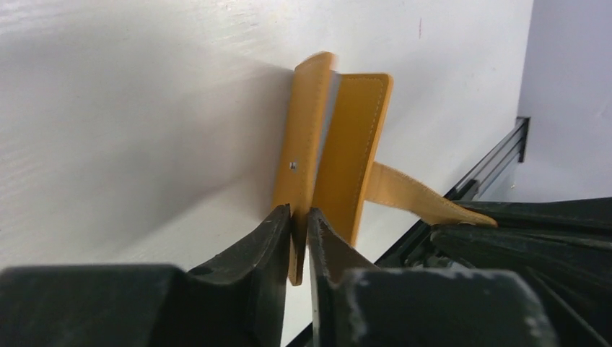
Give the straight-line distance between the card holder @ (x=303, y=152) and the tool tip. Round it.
It's 3cm.
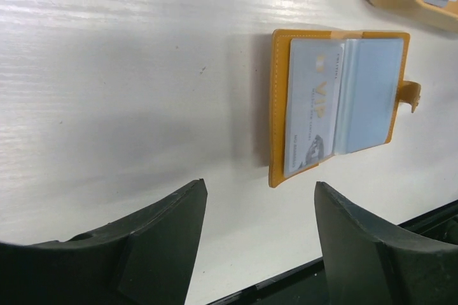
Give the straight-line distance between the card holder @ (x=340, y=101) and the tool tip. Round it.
It's 11cm.
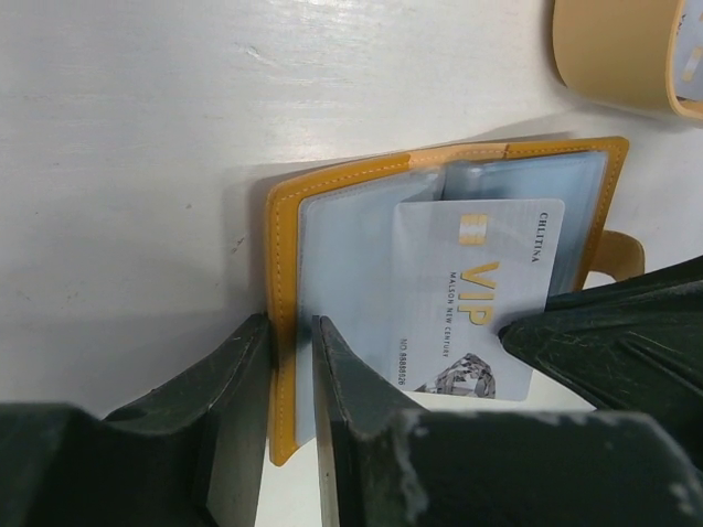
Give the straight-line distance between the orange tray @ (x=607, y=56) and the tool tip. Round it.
It's 13cm.
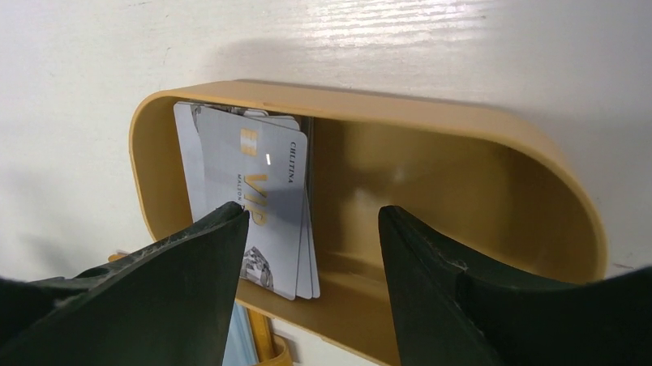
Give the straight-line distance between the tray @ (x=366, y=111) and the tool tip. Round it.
It's 5cm.
